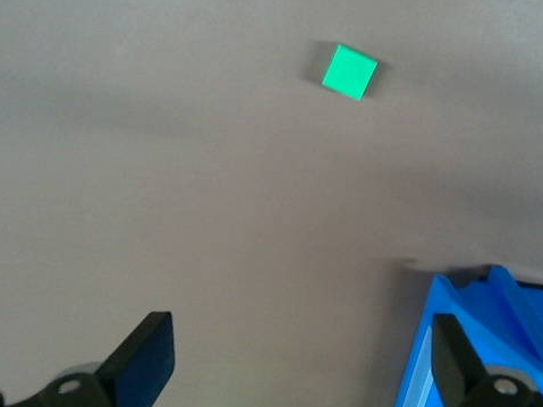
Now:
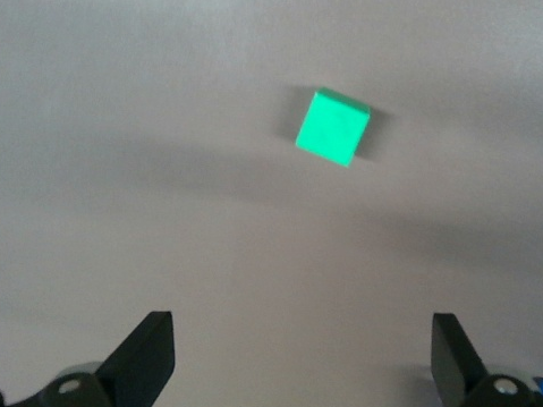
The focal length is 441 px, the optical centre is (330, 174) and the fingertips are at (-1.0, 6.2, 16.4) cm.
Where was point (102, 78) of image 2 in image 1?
[164, 30]
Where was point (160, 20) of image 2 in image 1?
out of view
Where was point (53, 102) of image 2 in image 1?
[122, 48]
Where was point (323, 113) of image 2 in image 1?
[344, 60]
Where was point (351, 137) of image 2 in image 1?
[363, 79]
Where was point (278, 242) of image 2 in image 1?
[300, 160]
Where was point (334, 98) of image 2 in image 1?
[352, 49]
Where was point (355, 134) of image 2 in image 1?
[366, 77]
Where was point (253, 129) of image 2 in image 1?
[285, 72]
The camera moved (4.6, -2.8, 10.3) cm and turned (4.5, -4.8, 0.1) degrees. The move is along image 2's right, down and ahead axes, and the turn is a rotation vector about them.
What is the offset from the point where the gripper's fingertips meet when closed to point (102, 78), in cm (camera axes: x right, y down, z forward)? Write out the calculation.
Match in image 1: (164, 30)
Lens distortion: small
With the camera's turn undone = (164, 30) rotated by (-4.5, 4.8, -0.1) degrees = (208, 71)
Shift in x = 208 - 102 = 106 px
Pixels from centre = 208 - 330 = -122 px
Depth = (focal length × move right - pixels from centre × move ahead) / shift = (441 × 4.6 - (-122) × 10.3) / 106 = (2028.6 - (-1256.6)) / 106 = 3285.2 / 106 = 31.0 cm
Right of the camera ≈ -16.2 cm
Down from the camera ≈ -6.8 cm
From the fingertips = (right, down, depth) - fingertips = (-16.2, -6.8, 31.0) - (-1.0, 6.2, 16.4) = (-15.2, -13.0, 14.6) cm
Between the fingers? no
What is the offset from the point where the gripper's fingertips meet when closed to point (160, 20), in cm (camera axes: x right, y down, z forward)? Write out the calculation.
Match in image 1: out of view, so can't triangulate
Depth by eye ≈ 29.1 cm
Right of the camera = (x - centre x) × depth / focal length = (160 - 330) × 29.1 / 441 = -11.2 cm
Down from the camera = (y - centre y) × depth / focal length = (20 - 174) × 29.1 / 441 = -10.2 cm
From the fingertips = (right, down, depth) - fingertips = (-11.2, -10.2, 29.1) - (-1.0, 6.2, 16.4) = (-10.2, -16.4, 12.7) cm
Between the fingers? no
